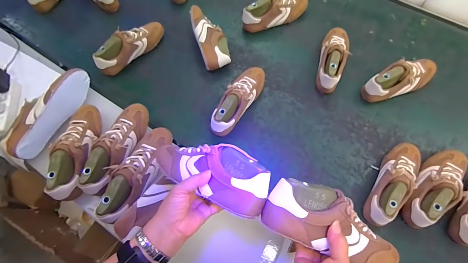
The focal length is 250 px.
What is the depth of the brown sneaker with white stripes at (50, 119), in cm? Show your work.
Opposite edges: (83, 70), (9, 155)
Actual size ~ 27.9 cm
Size in pixels = sqrt((83 - 9)**2 + (155 - 70)**2) = 113 px
Distance = focal length * actual size / size in pixels = 250 * 27.9 / 113 = 61.7 cm
